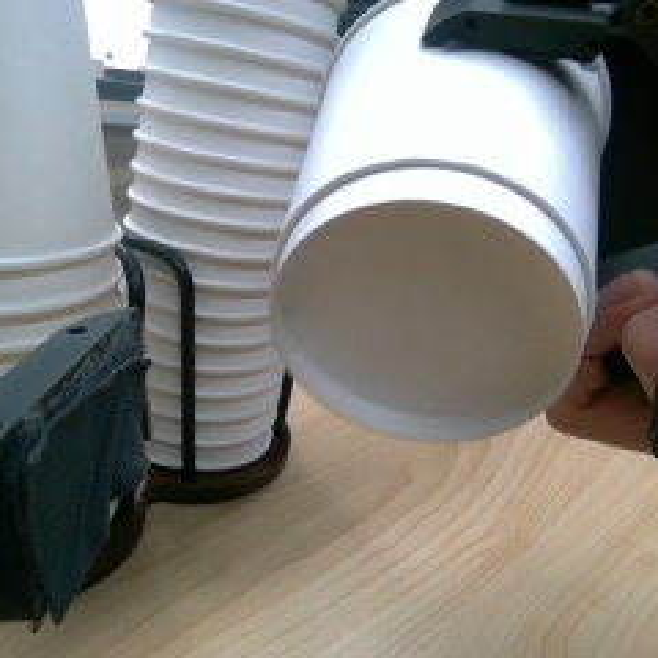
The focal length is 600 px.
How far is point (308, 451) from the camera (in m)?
0.359
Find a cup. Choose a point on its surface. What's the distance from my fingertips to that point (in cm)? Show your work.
Where the fingertips would meet: pixel (389, 368), depth ~ 11.4 cm
Cup: pixel (431, 330), depth ~ 11.0 cm
Forward = object depth - fingertip depth = 11.0 - 11.4 = -0.4 cm
Right of the fingertips ~ 0.7 cm
Down from the fingertips ~ -0.7 cm
Total distance = sqrt(forward**2 + right**2 + down**2) = sqrt((-0.4)**2 + 0.7**2 + (-0.7)**2) = 1.1 cm
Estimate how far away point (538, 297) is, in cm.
10.1
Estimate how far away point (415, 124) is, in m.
0.111
